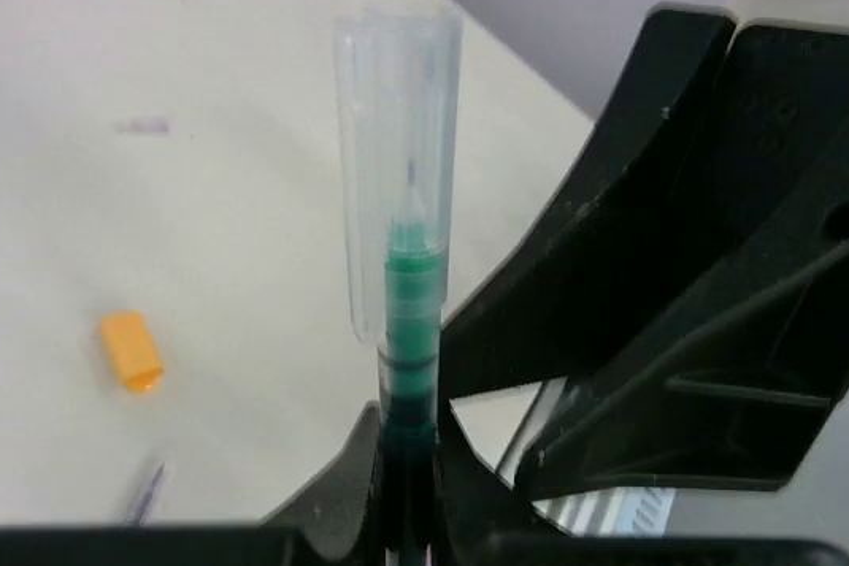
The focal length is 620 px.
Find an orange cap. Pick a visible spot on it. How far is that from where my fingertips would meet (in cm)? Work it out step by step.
Where the fingertips would meet: pixel (407, 415), depth ≈ 14.9 cm
Orange cap: pixel (129, 343), depth ≈ 33.5 cm
Forward = object depth - fingertip depth = 33.5 - 14.9 = 18.6 cm
Right of the fingertips ≈ -15.3 cm
Down from the fingertips ≈ -1.5 cm
Distance = sqrt(forward^2 + right^2 + down^2) = sqrt(18.6^2 + (-15.3)^2 + (-1.5)^2) = 24.1 cm
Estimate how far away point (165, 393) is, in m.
0.346
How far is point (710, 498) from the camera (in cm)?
48.8
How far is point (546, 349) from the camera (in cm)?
16.3
